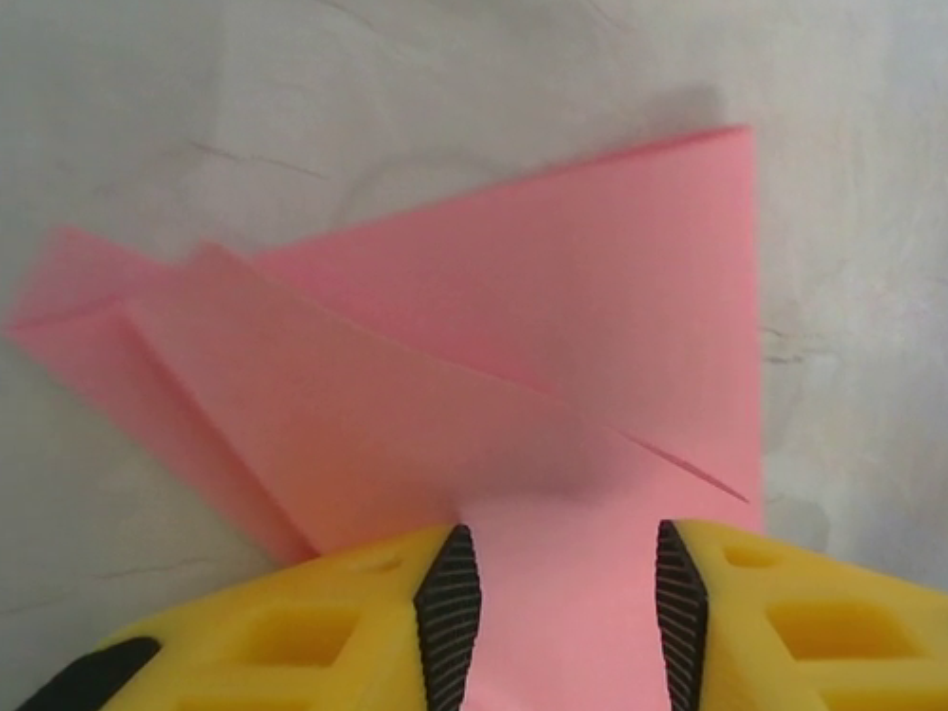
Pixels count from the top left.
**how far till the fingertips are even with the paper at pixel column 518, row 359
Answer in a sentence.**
The forward distance from the fingertips along the gripper's pointing direction to the paper at pixel column 518, row 359 is 1cm.

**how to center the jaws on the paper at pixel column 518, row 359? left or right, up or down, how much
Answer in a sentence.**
The sideways and vertical offset from the gripper's axis to the paper at pixel column 518, row 359 is 0cm to the left and 2cm up.

